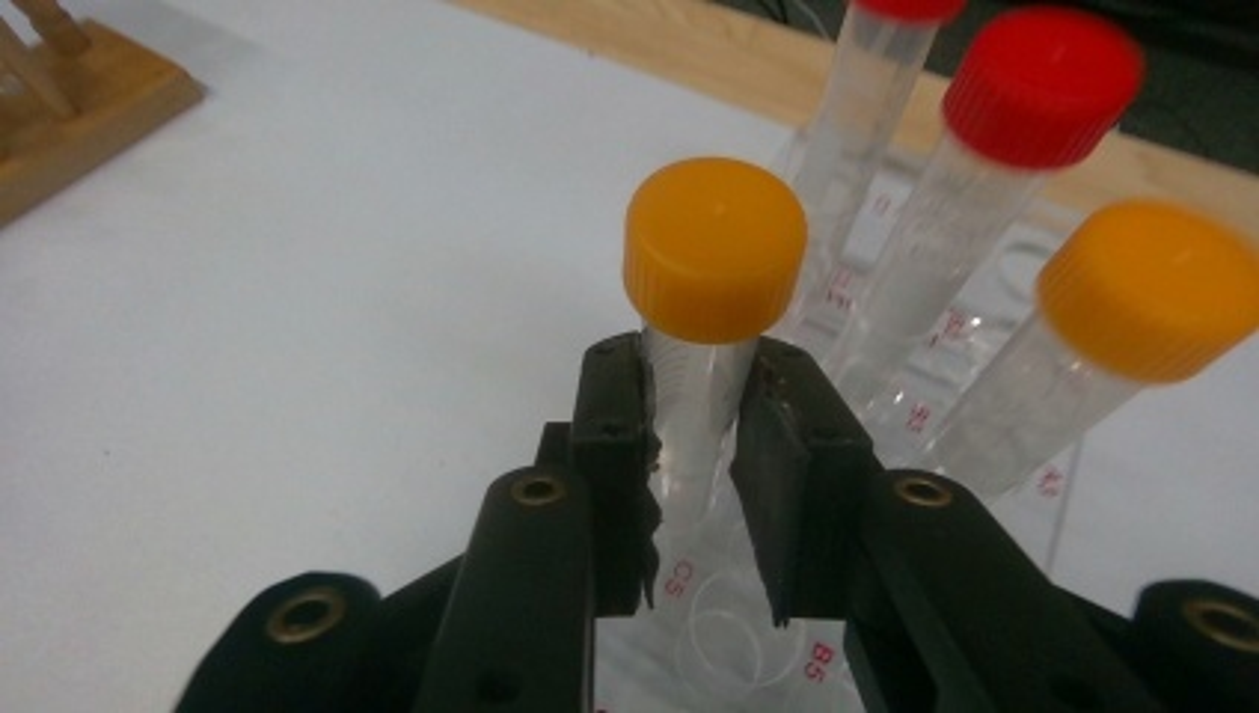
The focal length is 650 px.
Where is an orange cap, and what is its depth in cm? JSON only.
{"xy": [714, 218], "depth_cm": 5.9}
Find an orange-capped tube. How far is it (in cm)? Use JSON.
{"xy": [1147, 286], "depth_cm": 7.2}
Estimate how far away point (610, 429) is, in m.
0.078
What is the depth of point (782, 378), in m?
0.089
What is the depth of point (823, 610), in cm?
8.1
